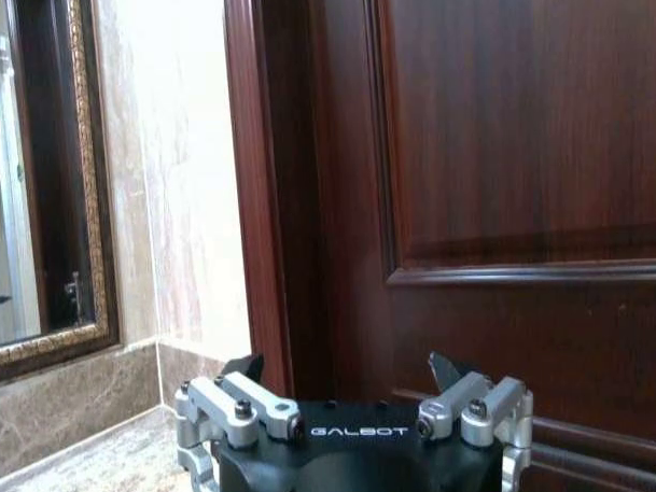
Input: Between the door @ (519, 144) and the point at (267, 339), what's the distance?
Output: Straight line: 41.6 cm.
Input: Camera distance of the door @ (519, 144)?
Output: Around 42.0 cm.
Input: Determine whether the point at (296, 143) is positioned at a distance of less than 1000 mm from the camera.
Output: Yes.
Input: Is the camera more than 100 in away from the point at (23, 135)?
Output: No.
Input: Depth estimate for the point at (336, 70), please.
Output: It's roughly 58.4 cm from the lens.
